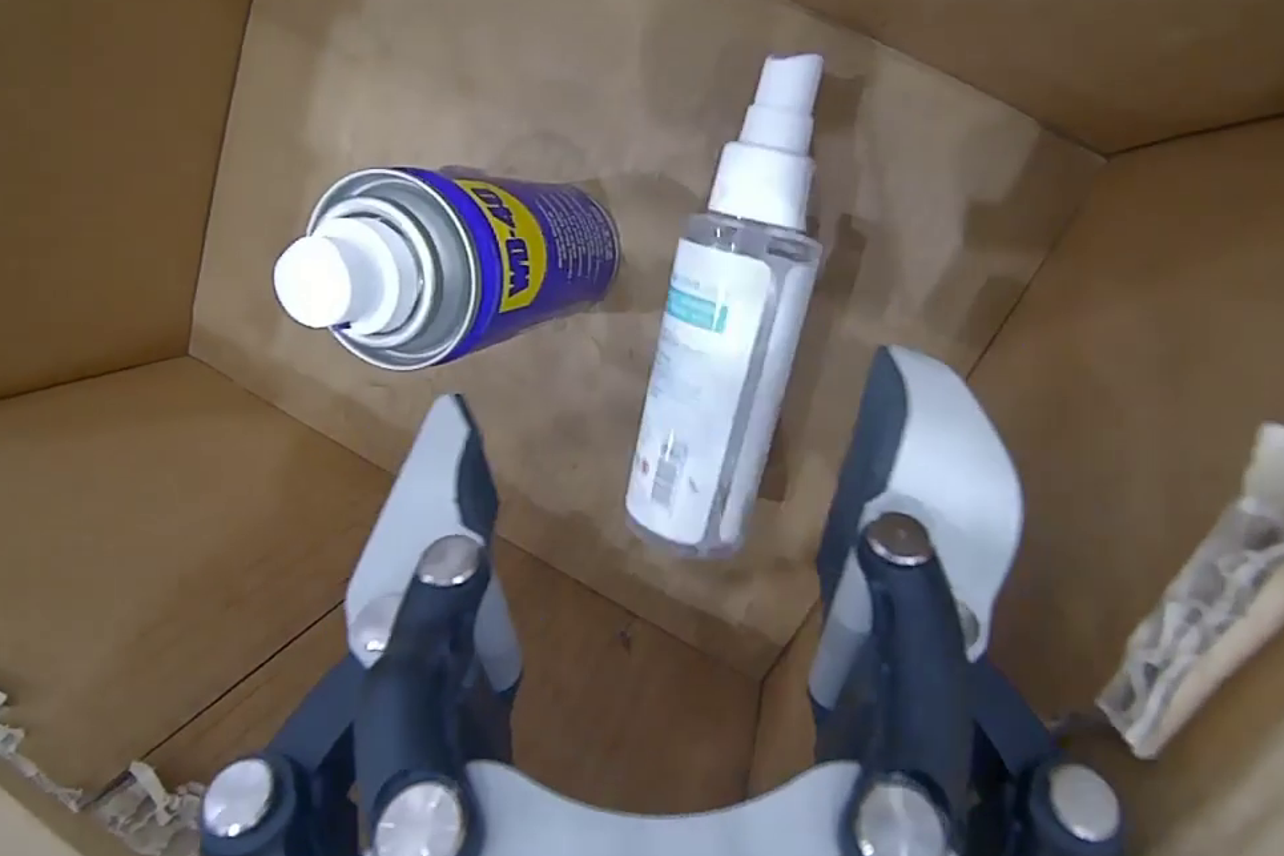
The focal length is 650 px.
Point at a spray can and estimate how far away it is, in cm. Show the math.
Pixel: (442, 262)
Opposite edges: (447, 171), (447, 362)
Span in pixels = 362 − 171 = 191 px
Actual span ≈ 4.3 cm
Distance = focal length × actual span / span in pixels = 650 × 4.3 / 191 = 14.6 cm
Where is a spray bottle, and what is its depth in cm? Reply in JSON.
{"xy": [724, 329], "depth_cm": 16.9}
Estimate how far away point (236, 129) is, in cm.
24.9
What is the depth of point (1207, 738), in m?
0.078
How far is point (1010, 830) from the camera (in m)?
0.071
